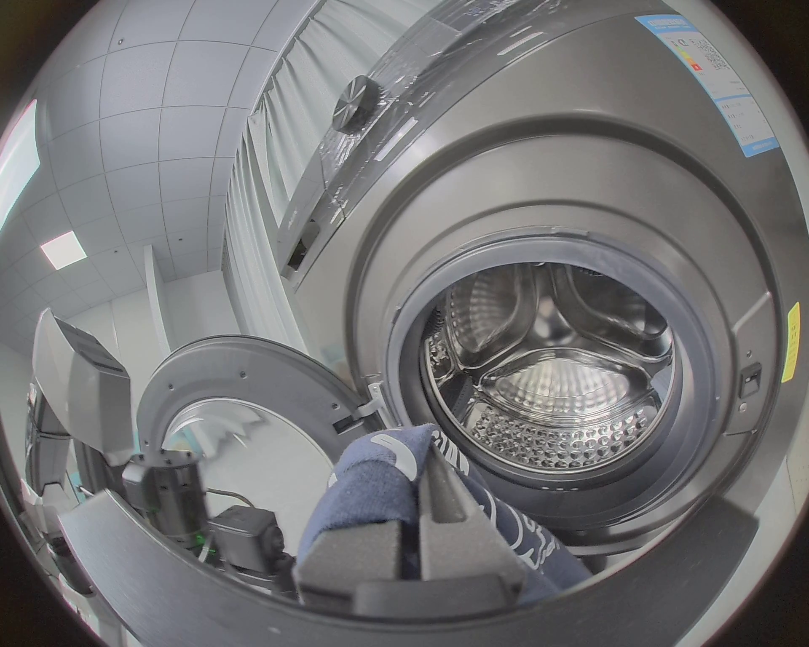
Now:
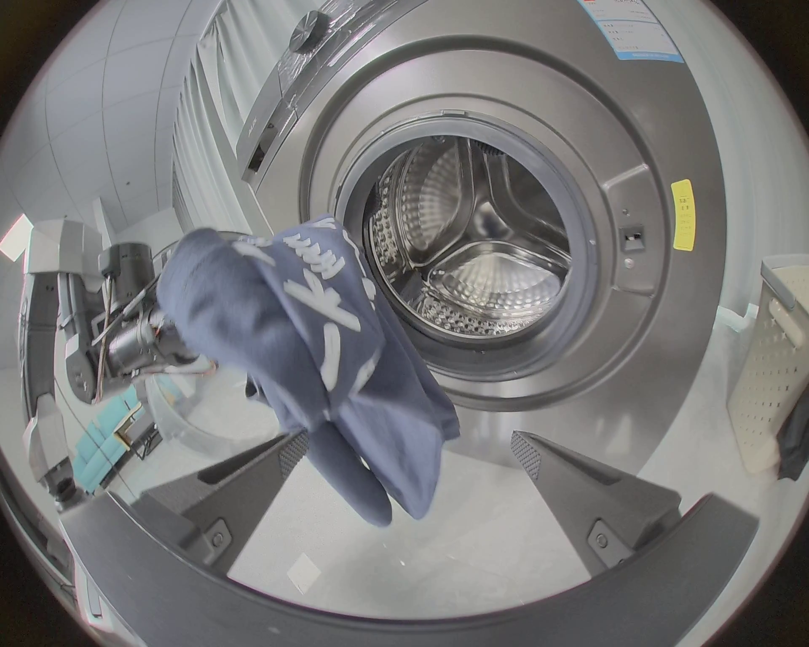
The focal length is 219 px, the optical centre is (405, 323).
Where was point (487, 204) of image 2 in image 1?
[548, 302]
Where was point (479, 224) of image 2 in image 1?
[540, 327]
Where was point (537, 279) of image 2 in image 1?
[607, 382]
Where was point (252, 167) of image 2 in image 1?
[292, 264]
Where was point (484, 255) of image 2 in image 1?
[547, 361]
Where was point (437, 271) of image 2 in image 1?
[491, 376]
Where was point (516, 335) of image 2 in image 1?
[601, 473]
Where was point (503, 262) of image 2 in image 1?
[569, 367]
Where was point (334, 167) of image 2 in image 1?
[389, 284]
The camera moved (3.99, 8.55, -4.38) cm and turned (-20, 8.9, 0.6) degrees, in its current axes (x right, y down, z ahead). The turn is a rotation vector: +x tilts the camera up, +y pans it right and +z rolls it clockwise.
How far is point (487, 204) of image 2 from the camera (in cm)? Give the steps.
Match in image 1: (548, 302)
Lens distortion: too large to triangulate
Estimated depth ≈ 40.7 cm
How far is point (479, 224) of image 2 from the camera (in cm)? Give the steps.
Match in image 1: (540, 327)
Lens distortion: too large to triangulate
Estimated depth ≈ 44.3 cm
